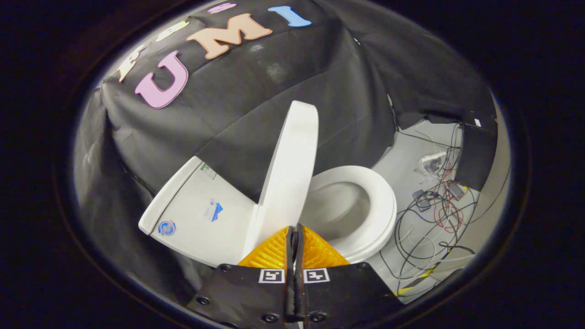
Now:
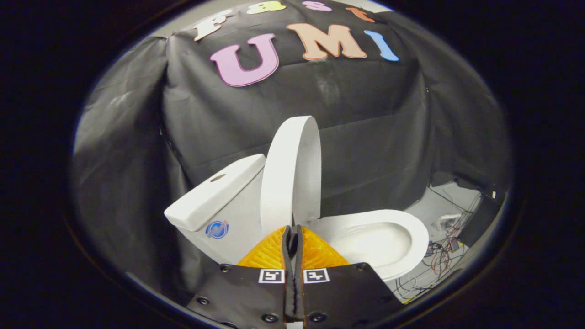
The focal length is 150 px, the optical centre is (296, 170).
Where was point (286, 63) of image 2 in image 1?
[194, 70]
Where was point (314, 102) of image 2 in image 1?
[233, 91]
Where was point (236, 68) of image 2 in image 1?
[157, 91]
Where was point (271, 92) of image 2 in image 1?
[191, 99]
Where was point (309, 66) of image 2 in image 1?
[215, 63]
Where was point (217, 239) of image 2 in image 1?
[170, 235]
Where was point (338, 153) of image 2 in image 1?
[275, 129]
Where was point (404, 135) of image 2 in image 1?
[343, 90]
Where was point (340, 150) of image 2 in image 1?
[275, 125]
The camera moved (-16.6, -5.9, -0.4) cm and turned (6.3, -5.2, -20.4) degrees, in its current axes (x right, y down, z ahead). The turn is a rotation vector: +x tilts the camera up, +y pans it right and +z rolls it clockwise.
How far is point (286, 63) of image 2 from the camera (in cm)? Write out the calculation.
Same point in image 1: (194, 70)
Lens distortion: too large to triangulate
Depth ≈ 47.6 cm
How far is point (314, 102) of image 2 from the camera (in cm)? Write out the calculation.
Same point in image 1: (233, 91)
Lens distortion: too large to triangulate
Depth ≈ 57.4 cm
